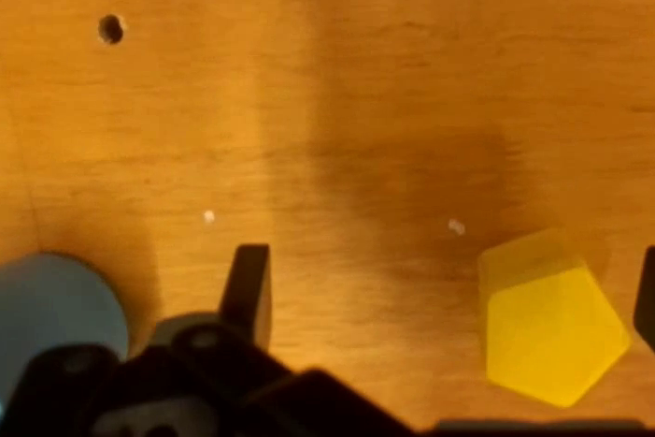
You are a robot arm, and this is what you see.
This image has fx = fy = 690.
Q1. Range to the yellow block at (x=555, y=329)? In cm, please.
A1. approx. 16.6 cm

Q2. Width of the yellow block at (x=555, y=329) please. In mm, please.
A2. approx. 32 mm

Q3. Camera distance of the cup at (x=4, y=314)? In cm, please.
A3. approx. 18.6 cm

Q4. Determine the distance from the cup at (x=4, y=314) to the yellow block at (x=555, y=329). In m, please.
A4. approx. 0.144 m

